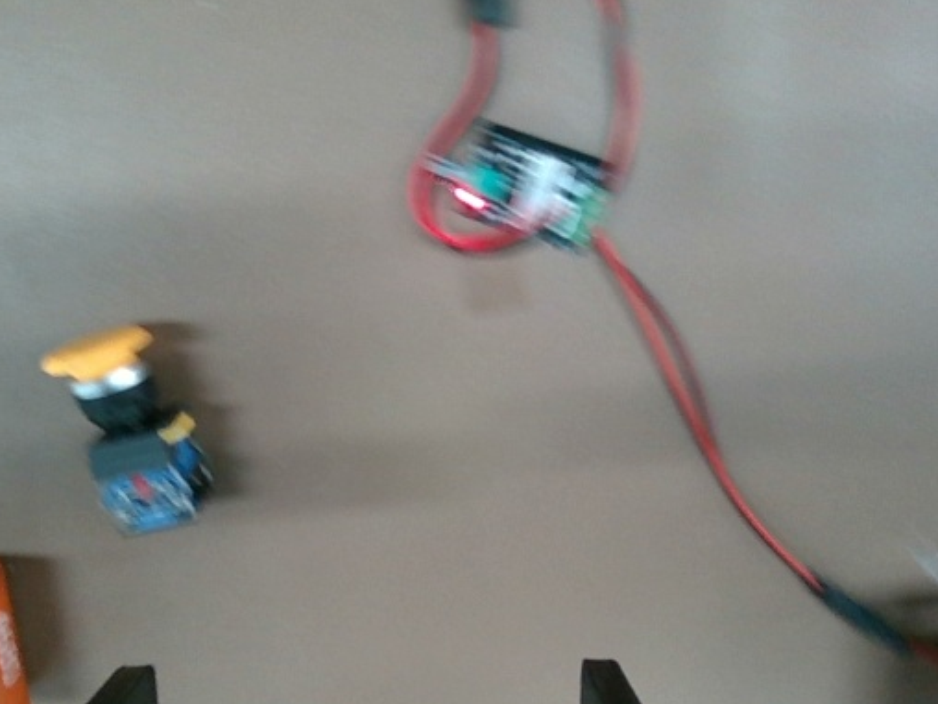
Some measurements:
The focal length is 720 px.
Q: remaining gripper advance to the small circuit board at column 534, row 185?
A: 0.108 meters.
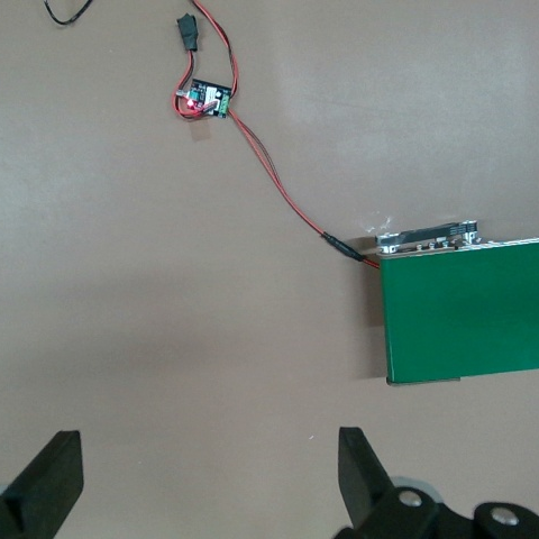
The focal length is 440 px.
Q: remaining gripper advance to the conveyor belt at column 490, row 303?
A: 0.322 meters.
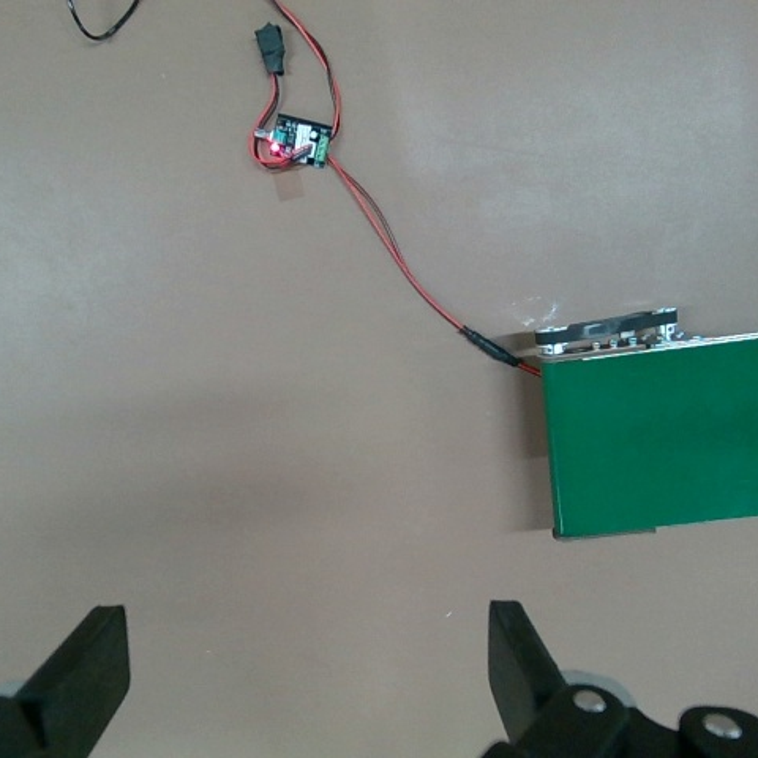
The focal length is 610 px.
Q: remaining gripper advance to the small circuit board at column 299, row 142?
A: 0.380 meters.
